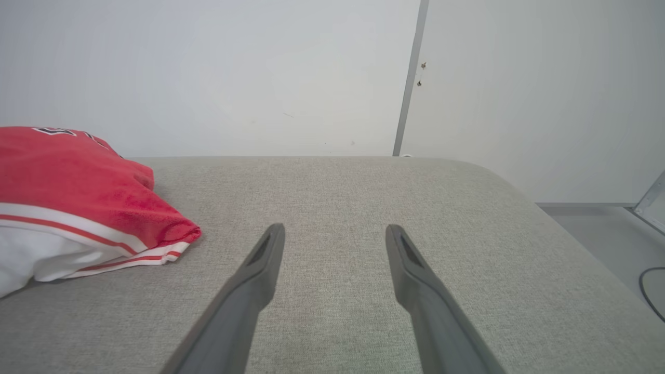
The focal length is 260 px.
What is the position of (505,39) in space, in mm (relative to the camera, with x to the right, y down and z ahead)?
(386, -329, 566)

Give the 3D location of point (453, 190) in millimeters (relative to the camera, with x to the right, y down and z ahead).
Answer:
(160, 5, 340)

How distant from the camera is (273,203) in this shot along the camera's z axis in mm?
284

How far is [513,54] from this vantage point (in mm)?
585

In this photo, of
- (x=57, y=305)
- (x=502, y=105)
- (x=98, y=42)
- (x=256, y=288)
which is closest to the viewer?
(x=256, y=288)

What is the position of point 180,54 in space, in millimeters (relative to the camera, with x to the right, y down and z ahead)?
(-277, -241, 461)

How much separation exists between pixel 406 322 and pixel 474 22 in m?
0.625

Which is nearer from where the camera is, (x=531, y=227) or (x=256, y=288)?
(x=256, y=288)

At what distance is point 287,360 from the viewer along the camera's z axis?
6.32 inches

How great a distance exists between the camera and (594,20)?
1.804 ft

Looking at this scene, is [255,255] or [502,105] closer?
[255,255]

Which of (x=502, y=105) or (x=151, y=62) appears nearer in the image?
(x=151, y=62)

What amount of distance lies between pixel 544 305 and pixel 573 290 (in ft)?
0.135

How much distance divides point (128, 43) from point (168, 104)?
116 mm

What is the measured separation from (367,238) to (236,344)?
0.190 meters

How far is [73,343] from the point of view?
15.6cm

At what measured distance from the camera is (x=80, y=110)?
493 mm

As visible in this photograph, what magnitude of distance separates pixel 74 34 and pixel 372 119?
56.6cm

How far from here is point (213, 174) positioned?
0.334 metres

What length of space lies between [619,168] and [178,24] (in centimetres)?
126.9

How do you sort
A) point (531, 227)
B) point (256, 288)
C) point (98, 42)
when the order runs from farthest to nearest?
point (98, 42) → point (531, 227) → point (256, 288)

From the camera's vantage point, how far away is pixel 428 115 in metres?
0.654

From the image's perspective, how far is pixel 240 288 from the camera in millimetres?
77
